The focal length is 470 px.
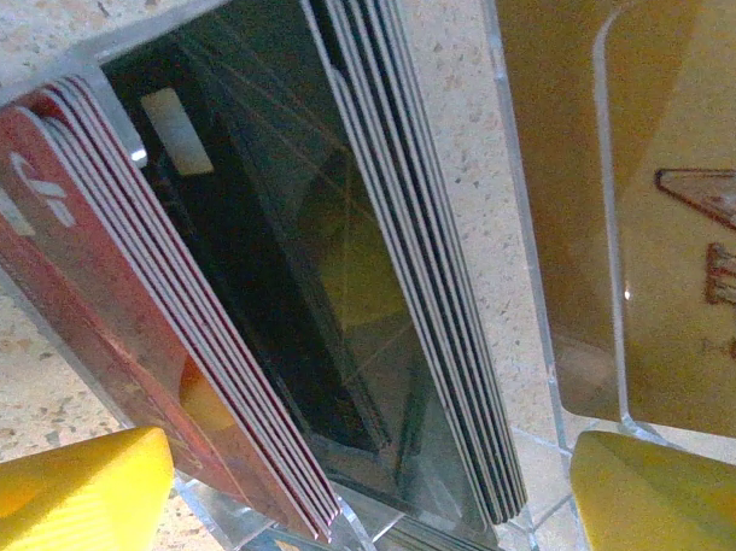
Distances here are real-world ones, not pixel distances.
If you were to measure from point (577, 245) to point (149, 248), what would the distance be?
0.206 ft

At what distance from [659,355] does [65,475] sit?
96 mm

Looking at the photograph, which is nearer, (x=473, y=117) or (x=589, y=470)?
(x=589, y=470)

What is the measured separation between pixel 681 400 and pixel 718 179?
1.56 inches

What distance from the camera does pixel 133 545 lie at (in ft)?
0.262

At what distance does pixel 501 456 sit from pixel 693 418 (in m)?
0.035

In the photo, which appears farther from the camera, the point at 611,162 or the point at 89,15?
the point at 89,15

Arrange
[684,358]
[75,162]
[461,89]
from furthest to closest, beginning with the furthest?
[461,89]
[684,358]
[75,162]

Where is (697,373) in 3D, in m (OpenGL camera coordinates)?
(0.054, -0.016, -0.076)

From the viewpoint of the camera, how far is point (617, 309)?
0.252 ft

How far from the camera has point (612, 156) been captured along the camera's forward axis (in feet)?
0.214

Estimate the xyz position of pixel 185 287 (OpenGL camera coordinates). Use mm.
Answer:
(-25, -2, -63)

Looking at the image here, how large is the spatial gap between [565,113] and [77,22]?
0.298 ft

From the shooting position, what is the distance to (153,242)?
6.0 centimetres

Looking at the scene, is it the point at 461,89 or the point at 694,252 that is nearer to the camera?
the point at 694,252

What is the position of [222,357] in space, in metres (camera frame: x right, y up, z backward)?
(-0.021, -0.012, -0.067)

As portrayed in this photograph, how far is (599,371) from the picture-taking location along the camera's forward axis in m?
0.085

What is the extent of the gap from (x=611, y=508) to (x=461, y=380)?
1.57 inches

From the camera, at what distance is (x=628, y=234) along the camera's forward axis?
70 millimetres

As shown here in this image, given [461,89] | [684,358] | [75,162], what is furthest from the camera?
[461,89]

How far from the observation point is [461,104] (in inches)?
5.79

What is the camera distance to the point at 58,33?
0.089 metres

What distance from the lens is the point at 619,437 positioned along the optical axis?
3.27 inches
